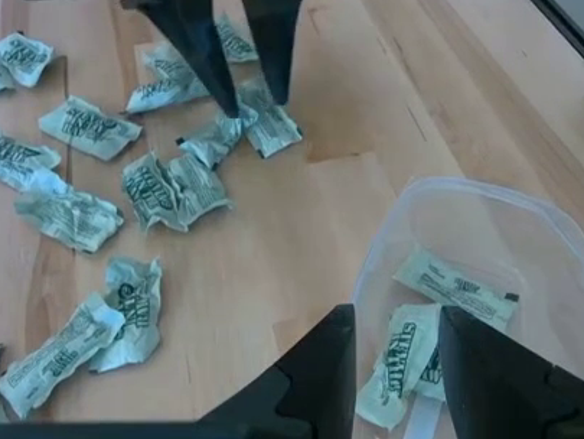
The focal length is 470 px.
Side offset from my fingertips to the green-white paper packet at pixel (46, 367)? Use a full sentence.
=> The TCP must translate sideways to align with the green-white paper packet at pixel (46, 367), by 5.7 in left.
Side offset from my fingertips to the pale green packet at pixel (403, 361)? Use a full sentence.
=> The TCP must translate sideways to align with the pale green packet at pixel (403, 361), by 0.3 in right.
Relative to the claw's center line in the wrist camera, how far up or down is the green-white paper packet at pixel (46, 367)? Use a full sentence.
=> In the tool frame, the up-or-down offset from the tool line to the green-white paper packet at pixel (46, 367) is 2.5 in down.
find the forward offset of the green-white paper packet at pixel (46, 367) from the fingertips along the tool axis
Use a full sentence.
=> Measured along the approach axis, the fingertips are short of the green-white paper packet at pixel (46, 367) by 2.8 in.
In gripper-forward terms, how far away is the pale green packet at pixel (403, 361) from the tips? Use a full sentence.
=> Depth-wise, along the approach, the pale green packet at pixel (403, 361) lies in front of the fingers by 2.9 in.
